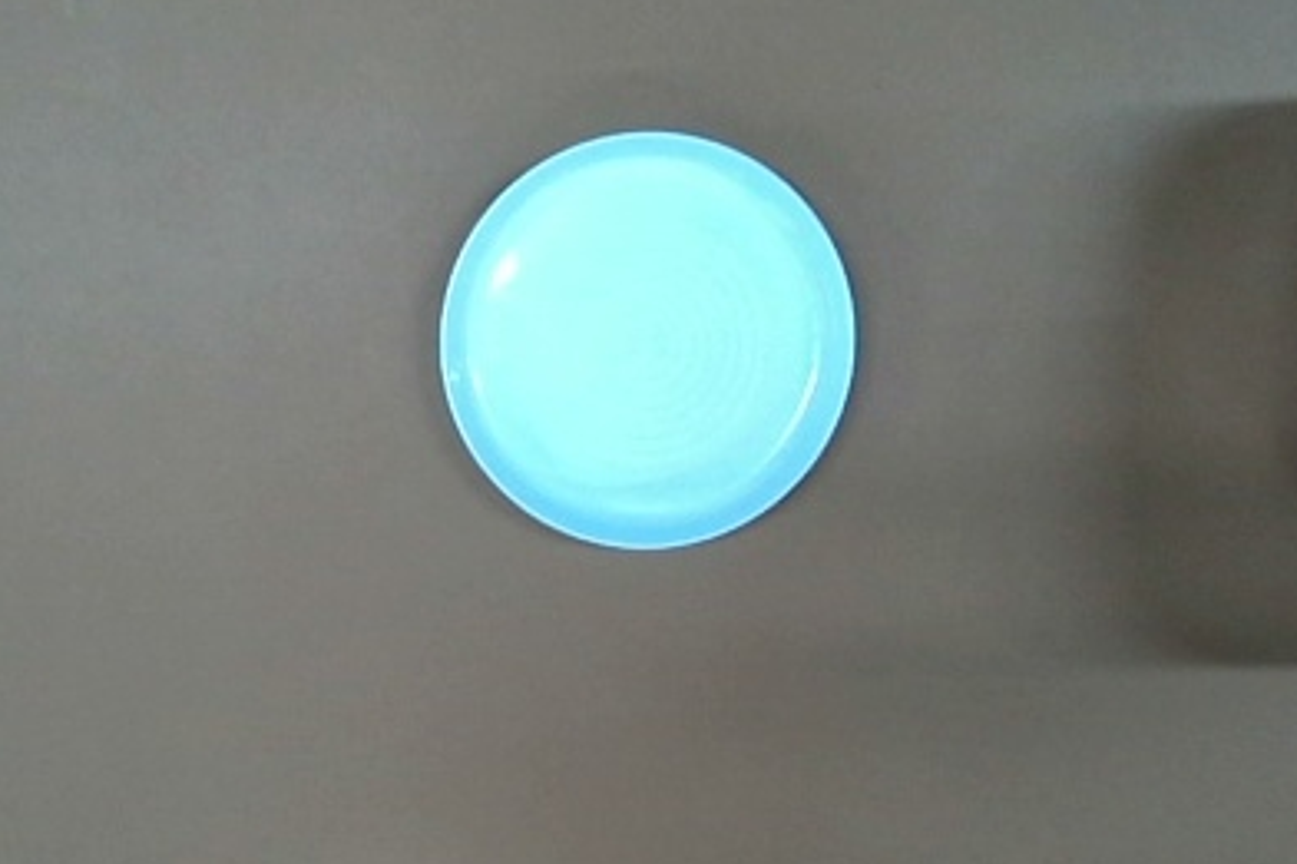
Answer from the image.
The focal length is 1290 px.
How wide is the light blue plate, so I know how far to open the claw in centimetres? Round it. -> Approximately 19 cm.
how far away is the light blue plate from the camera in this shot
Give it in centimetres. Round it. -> The depth is 59 cm.
